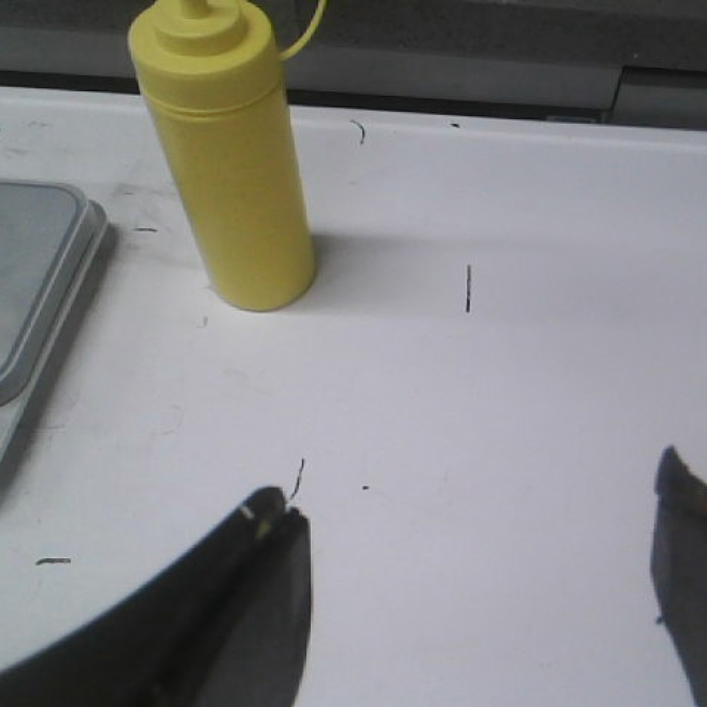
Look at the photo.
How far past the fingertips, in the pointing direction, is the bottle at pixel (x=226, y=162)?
24.2 centimetres
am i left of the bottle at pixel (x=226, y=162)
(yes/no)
No
